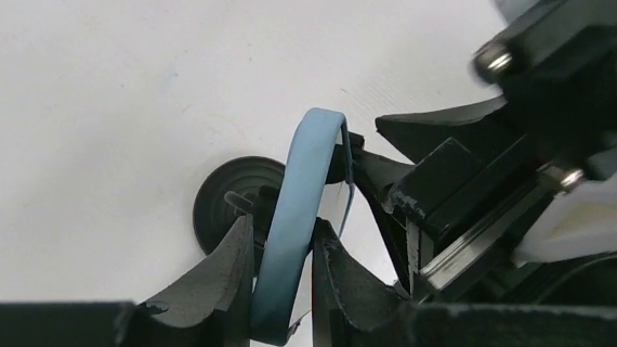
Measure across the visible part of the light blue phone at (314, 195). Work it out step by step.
True size ~ 7.4 cm
Edge pixels: (277, 345), (336, 112)
Size in the image = sqrt((336 - 277)**2 + (345 - 112)**2) = 240 px
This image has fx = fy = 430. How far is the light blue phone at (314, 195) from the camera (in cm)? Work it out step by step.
Depth = focal length * true size / size in the image = 430 * 7.4 / 240 = 13.3 cm
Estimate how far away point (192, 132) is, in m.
0.403
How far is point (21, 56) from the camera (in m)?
0.394
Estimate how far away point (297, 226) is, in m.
0.129
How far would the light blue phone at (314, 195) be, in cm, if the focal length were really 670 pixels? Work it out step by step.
Depth = focal length * true size / size in the image = 670 * 7.4 / 240 = 20.7 cm
